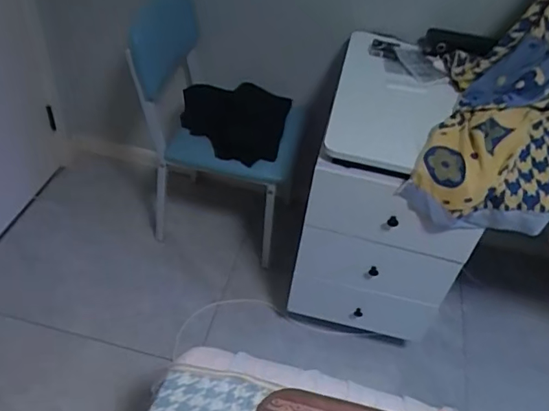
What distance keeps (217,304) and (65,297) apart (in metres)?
0.49

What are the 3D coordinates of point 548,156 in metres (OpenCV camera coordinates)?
(0.595, -0.106, 1.101)

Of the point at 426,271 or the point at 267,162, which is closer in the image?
the point at 426,271

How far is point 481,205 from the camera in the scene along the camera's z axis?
1.07 metres

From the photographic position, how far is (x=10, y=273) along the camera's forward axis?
1.69m

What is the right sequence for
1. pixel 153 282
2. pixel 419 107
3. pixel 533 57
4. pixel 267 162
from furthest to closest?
pixel 153 282, pixel 267 162, pixel 419 107, pixel 533 57

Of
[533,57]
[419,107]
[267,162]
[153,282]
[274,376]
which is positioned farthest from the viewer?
[153,282]

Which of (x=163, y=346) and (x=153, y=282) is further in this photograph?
(x=153, y=282)

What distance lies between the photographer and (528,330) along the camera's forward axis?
1.63 m

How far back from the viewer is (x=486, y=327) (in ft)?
5.49

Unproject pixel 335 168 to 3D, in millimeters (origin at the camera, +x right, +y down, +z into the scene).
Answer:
(134, -82, 1109)

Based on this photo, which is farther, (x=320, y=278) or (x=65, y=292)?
(x=65, y=292)

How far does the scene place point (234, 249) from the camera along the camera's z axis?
1.77 meters

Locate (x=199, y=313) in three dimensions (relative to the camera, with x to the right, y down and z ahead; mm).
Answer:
(-244, 352, 1651)

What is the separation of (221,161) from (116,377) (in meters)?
0.70

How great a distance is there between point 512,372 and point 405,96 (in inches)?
37.67

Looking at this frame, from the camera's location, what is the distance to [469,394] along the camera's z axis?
1.62 m

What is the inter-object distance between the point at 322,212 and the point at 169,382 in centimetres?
52.4

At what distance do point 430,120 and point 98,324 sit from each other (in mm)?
1175

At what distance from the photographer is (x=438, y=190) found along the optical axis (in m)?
1.07

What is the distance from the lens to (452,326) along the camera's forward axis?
5.555 ft

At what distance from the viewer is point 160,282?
174.1 centimetres

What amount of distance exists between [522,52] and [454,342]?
0.96m
